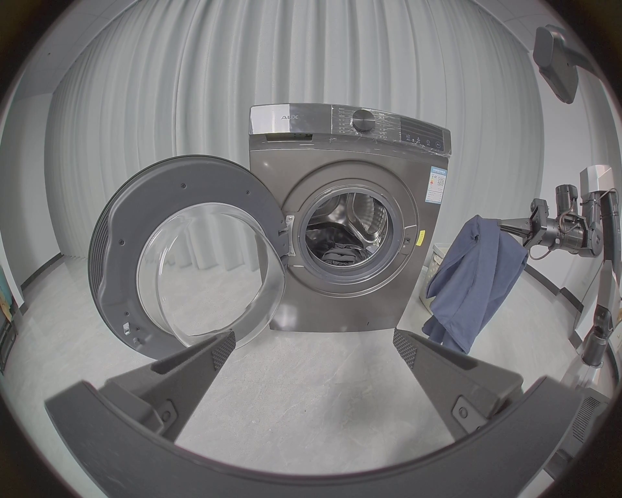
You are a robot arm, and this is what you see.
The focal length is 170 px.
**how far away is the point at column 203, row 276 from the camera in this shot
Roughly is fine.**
104 centimetres.

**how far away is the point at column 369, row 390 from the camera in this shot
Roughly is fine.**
48 centimetres.

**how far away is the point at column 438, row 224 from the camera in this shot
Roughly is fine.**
106 centimetres.

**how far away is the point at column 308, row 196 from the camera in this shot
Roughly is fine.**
47 centimetres.

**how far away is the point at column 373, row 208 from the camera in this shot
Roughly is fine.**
77 centimetres.

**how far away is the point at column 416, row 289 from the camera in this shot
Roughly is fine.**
100 centimetres.

